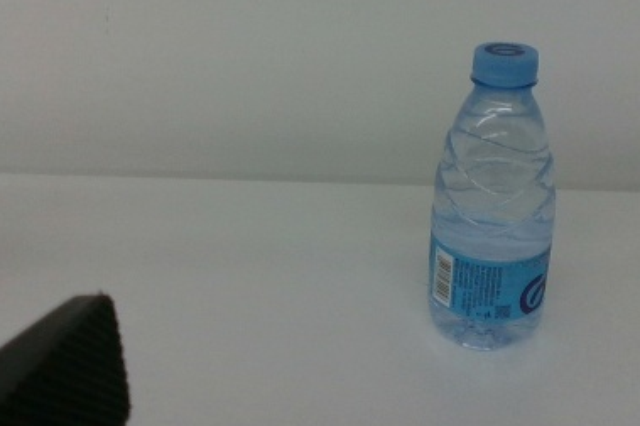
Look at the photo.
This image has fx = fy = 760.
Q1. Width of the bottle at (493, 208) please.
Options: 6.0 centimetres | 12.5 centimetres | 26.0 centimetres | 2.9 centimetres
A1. 6.0 centimetres

